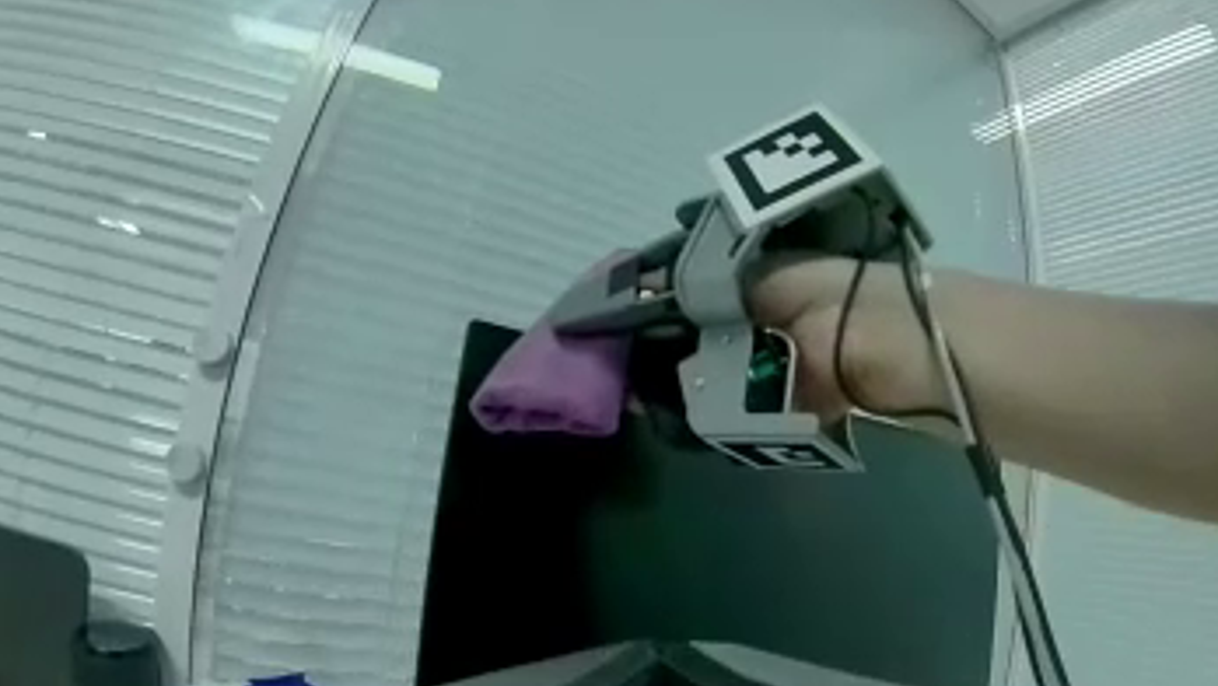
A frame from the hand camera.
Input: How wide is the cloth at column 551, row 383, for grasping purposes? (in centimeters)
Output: 8.0 centimeters
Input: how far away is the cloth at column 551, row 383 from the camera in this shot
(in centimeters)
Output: 29.4 centimeters
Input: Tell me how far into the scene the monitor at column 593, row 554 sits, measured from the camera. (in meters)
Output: 0.330 meters
